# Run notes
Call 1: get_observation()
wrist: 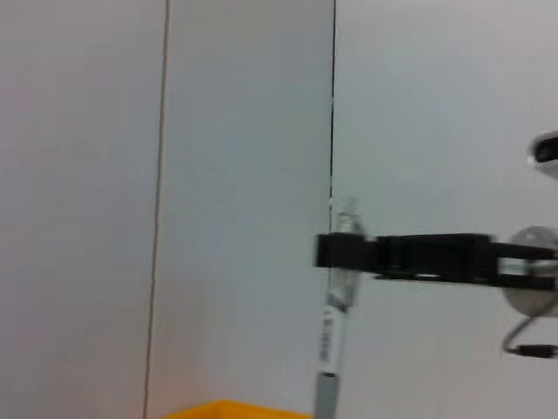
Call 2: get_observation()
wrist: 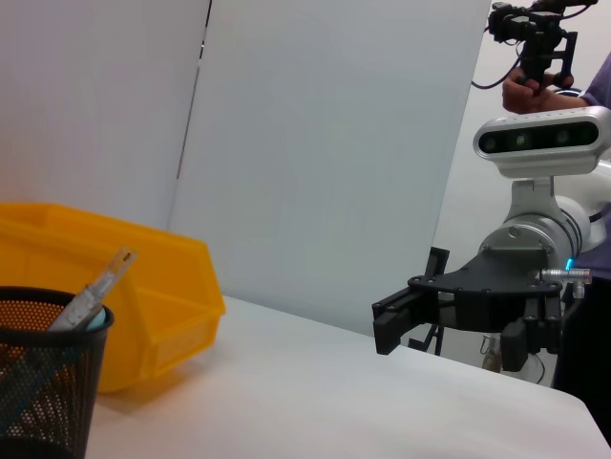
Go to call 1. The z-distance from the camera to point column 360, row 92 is 855 mm.
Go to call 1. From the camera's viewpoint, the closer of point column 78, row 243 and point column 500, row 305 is point column 78, row 243.
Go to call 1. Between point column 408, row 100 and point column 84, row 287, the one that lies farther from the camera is point column 408, row 100.
